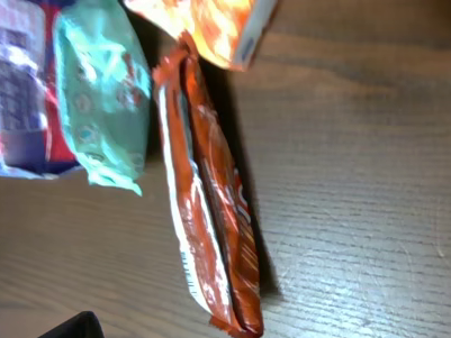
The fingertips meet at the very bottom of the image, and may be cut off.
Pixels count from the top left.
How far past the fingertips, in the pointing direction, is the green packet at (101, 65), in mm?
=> Approximately 139 mm
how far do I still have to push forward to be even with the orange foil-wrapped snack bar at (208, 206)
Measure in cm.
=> Approximately 10.7 cm
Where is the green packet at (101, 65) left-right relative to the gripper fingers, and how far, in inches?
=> Left: 3.8 in
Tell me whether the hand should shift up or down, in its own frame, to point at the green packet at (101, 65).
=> Up
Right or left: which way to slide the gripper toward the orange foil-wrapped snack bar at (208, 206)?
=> Left
